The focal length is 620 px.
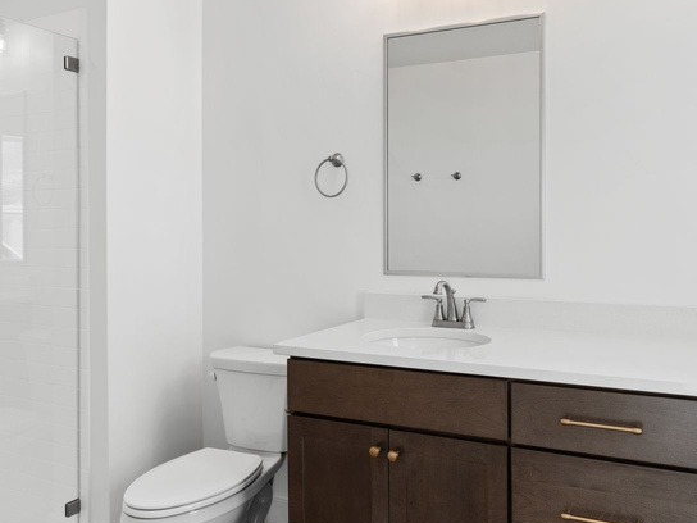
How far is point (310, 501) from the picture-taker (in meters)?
1.87

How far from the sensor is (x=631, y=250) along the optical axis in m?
1.91

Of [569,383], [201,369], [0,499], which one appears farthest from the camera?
[201,369]

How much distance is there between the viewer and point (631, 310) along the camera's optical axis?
1899mm

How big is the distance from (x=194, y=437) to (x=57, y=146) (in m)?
1.34

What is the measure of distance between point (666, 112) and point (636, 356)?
801 mm

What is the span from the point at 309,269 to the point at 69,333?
3.04 feet

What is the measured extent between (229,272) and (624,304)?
65.1 inches

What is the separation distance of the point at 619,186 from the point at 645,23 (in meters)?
0.52

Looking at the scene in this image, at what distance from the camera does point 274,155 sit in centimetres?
263

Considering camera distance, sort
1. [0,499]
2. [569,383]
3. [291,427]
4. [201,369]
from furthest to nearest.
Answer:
[201,369]
[0,499]
[291,427]
[569,383]

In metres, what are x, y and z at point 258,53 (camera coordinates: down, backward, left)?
(-0.89, -2.66, 0.37)

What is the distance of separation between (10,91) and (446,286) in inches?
67.5

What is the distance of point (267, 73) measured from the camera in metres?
2.64

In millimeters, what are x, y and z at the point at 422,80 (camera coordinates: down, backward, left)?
(-675, -2260, -280)

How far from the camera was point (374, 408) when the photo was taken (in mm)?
1746

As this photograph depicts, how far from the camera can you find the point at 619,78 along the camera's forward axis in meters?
1.90

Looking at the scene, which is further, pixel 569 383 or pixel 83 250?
pixel 83 250

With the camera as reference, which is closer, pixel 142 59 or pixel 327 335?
pixel 327 335

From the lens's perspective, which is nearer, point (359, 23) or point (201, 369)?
point (359, 23)

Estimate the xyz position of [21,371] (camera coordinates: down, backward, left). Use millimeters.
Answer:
(399, -2463, 1191)

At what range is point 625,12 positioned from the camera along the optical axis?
1883 millimetres

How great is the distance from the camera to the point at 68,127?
2483 mm
